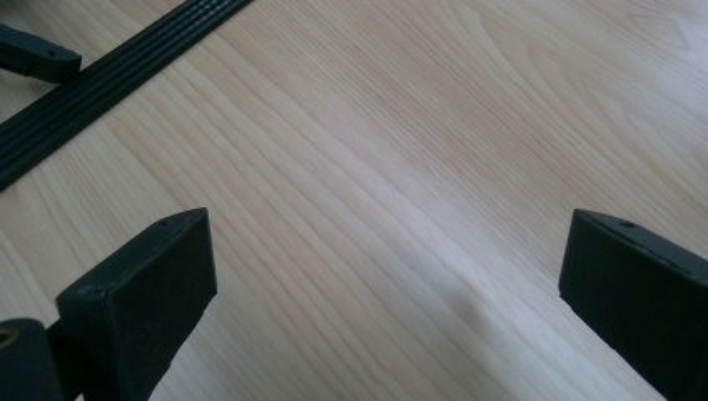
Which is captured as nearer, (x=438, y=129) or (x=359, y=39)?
(x=438, y=129)

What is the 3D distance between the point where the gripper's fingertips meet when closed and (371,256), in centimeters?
4.4

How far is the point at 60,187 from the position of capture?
174mm

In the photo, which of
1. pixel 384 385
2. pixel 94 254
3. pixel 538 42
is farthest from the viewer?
pixel 538 42

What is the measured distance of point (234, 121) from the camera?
0.179 meters

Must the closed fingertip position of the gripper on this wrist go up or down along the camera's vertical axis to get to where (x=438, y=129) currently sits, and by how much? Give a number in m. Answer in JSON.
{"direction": "up", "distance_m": 0.040}

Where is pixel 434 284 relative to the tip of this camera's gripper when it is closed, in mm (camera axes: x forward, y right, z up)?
(34, 24, -28)

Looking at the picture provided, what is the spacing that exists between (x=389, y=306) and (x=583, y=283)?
0.078m

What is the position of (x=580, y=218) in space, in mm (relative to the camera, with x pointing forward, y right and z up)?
(81, 51, -4)

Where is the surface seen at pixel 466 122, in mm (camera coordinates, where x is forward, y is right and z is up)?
(170, 53, 36)

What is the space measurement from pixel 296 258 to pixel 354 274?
26 mm

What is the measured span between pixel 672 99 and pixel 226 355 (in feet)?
0.744

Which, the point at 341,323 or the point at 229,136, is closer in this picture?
the point at 341,323

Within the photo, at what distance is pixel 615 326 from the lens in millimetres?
74

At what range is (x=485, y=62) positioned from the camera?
0.593 ft

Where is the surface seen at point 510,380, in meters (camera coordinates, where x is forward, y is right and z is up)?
(0.133, 0.058, -0.067)

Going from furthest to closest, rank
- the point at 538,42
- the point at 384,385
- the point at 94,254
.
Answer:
the point at 538,42 > the point at 94,254 > the point at 384,385

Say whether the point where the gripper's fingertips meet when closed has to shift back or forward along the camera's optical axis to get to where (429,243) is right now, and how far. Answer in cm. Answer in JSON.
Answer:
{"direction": "forward", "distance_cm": 4.0}

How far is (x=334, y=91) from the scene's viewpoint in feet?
0.594

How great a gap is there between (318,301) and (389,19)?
150 mm

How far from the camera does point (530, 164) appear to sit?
0.161 meters

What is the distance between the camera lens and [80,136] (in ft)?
0.601

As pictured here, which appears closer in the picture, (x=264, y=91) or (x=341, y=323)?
(x=341, y=323)

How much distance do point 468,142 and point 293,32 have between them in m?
0.111

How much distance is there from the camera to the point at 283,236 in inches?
6.22

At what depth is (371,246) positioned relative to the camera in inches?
6.05

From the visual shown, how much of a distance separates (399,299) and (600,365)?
76mm
